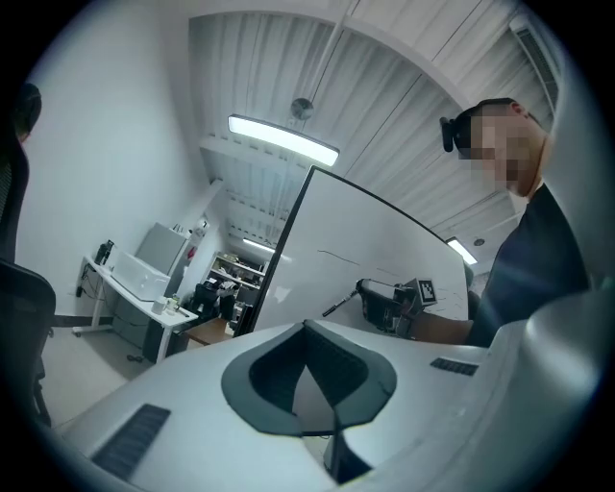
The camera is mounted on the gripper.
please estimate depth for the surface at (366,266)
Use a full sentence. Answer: In this image, the depth of the surface at (366,266) is roughly 0.5 meters.
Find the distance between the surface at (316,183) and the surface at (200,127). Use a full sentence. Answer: distance from the surface at (316,183) to the surface at (200,127) is roughly 2.5 meters
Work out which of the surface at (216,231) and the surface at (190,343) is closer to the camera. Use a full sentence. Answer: Of the surface at (216,231) and the surface at (190,343), nearest the camera position is the surface at (190,343).
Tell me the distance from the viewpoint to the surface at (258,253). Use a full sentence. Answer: In camera coordinates, the surface at (258,253) has a depth of 3.7 meters.
